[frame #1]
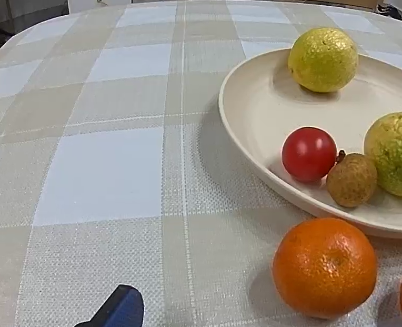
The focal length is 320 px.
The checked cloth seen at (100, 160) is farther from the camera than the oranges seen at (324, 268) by 0.11 m.
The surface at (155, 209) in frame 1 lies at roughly 0.19 m from the camera.
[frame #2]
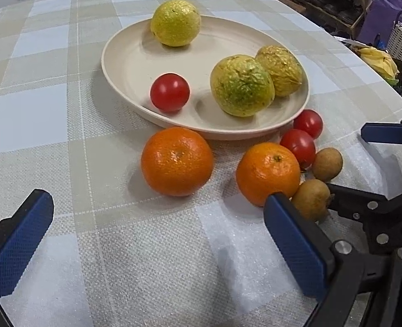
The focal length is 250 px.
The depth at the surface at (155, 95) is 0.20 m.
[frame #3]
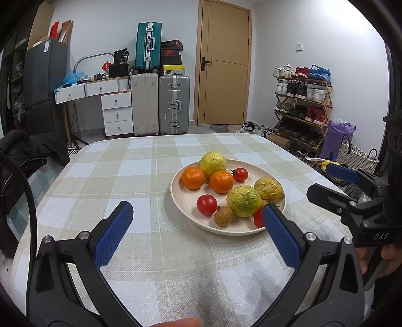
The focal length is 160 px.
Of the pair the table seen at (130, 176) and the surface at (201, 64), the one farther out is the surface at (201, 64).
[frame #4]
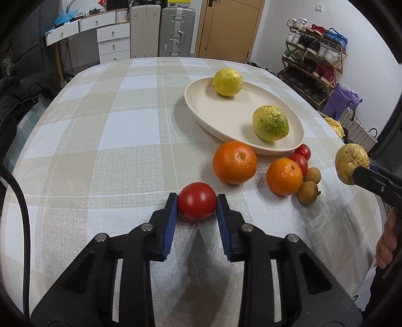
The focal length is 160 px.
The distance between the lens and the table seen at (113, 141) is 0.18 m.
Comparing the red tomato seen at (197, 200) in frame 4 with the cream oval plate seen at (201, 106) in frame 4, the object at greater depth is the cream oval plate.
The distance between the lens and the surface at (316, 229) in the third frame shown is 0.20 m.
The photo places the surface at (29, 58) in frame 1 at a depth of 0.37 m.
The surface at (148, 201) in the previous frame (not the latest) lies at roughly 0.27 m from the camera.
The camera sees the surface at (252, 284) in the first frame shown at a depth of 0.15 m.
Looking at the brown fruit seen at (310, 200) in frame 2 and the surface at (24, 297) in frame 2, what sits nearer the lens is the surface at (24, 297) in frame 2.
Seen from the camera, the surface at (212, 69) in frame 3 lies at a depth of 2.20 m.
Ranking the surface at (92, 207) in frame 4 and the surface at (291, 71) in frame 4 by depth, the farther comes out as the surface at (291, 71) in frame 4.
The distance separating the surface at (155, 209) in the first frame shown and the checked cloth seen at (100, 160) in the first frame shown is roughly 0.06 m.
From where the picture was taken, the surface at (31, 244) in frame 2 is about 0.08 m away.
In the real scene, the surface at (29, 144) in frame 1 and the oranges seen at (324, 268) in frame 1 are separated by 0.23 m, point to point.
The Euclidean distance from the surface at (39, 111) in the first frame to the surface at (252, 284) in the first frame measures 0.24 m.
